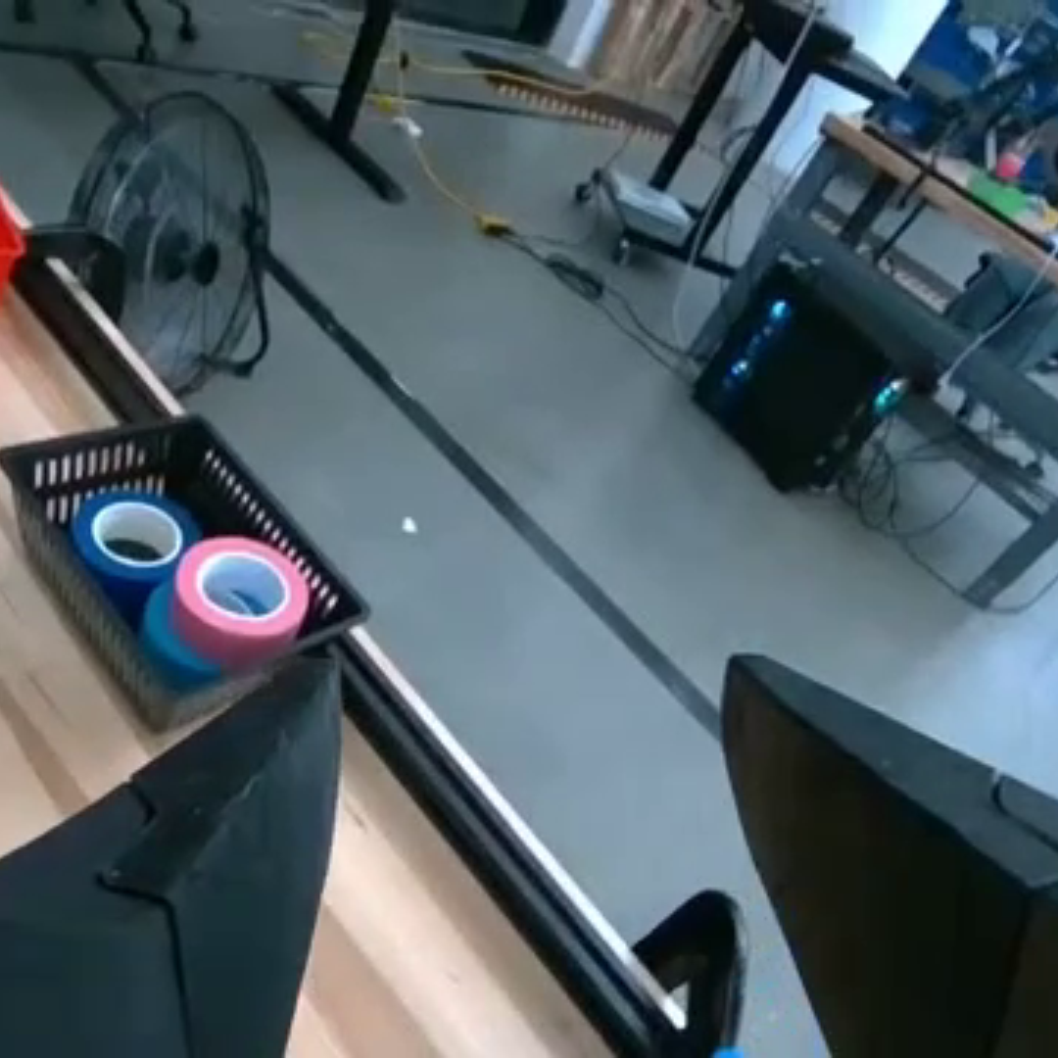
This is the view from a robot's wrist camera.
Which vertical edge of the frame is not the closest one to the pink tape roll near (239, 577), right or left?
right
Suppose a toy car drives from the meshed black bin near (174, 459) straight to the photo's left side. Does it have to cross the middle of the photo?
no
